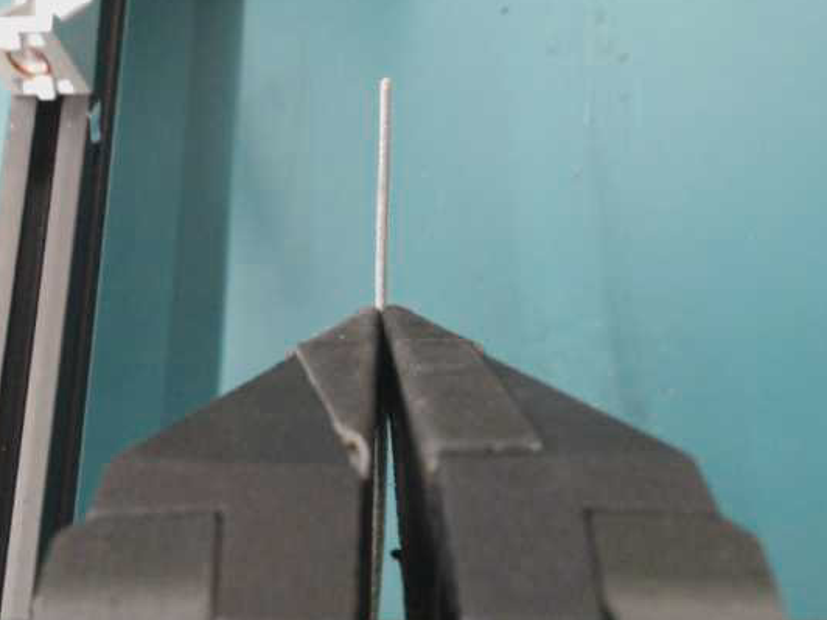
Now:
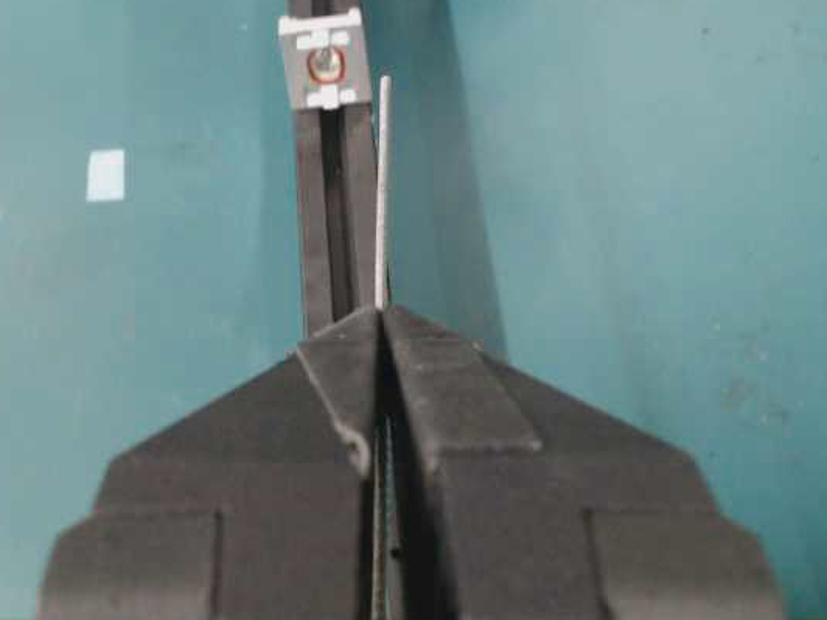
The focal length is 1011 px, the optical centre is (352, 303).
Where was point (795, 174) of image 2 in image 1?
[546, 190]
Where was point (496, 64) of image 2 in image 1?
[278, 26]
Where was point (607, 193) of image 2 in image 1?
[355, 190]
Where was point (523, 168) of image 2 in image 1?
[278, 152]
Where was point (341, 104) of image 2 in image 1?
[58, 95]
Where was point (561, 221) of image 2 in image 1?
[304, 216]
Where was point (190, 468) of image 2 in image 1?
on the gripper
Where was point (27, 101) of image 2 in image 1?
out of view
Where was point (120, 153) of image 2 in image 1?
out of view
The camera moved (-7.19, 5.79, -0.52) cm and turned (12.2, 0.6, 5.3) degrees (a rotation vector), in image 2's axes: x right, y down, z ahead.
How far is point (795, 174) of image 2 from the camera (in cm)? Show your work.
Same point in image 1: (546, 190)
Lens distortion: small
Corrected for the turn = (546, 190) rotated by (-12.2, -0.6, -5.3) degrees = (533, 389)
Disparity in x = 533 - 795 = -262 px
Pixels from centre = 533 - 352 = 181 px
Depth = (focal length * move right - pixels from centre * move ahead) / disparity = (1011 * (-7.19) - 181 * (-0.52)) / (-262) = (-7269.09 - (-94.12)) / (-262) = -7174.97 / (-262) = 27.4 cm
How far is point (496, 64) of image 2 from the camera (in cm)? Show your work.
Same point in image 1: (278, 26)
Lens distortion: small
Corrected for the turn = (278, 26) rotated by (-12.2, -0.6, -5.3) degrees = (255, 256)
Disparity in x = 255 - 496 = -241 px
Pixels from centre = 255 - 352 = -97 px
Depth = (focal length * move right - pixels from centre * move ahead) / disparity = (1011 * (-7.19) - (-97) * (-0.52)) / (-241) = (-7269.09 - 50.44) / (-241) = -7319.53 / (-241) = 30.4 cm
